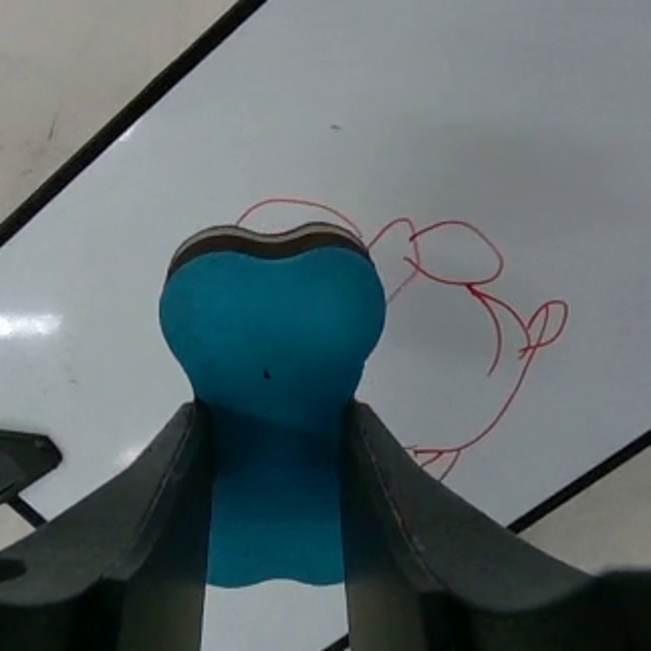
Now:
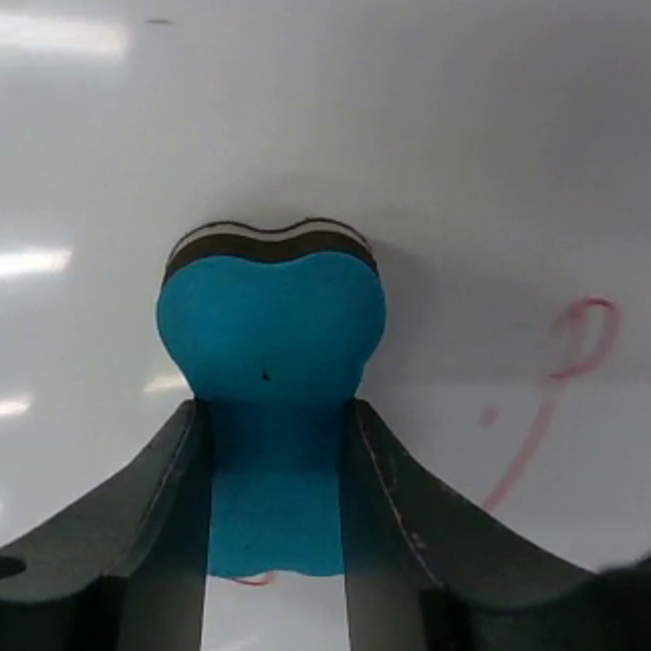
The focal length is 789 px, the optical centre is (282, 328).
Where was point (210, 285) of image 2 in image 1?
moved
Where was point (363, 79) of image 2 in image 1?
[432, 167]
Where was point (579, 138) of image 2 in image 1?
[549, 208]
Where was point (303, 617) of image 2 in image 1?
hidden
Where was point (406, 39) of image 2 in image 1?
[457, 147]
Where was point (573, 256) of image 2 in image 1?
[544, 277]
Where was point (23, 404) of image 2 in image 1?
hidden
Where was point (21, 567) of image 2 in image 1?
on the gripper
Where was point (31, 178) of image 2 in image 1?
[238, 210]
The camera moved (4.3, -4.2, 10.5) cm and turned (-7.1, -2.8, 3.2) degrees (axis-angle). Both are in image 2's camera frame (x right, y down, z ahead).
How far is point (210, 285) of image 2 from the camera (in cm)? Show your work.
Match in image 1: it moved, so can't triangulate
Depth by eye ≈ 13.5 cm
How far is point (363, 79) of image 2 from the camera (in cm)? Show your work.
Match in image 1: (432, 167)
Lens distortion: small
Corrected for the turn = (432, 167) rotated by (7.1, 2.8, -3.2) degrees = (466, 50)
Shift in x = 466 - 363 = 103 px
Pixels from centre = 466 - 282 = 184 px
Depth = (focal length × move right - pixels from centre × move ahead) / shift = (789 × 4.3 - 184 × 10.5) / 103 = (3392.7 - 1932) / 103 = 1460.7 / 103 = 14.2 cm
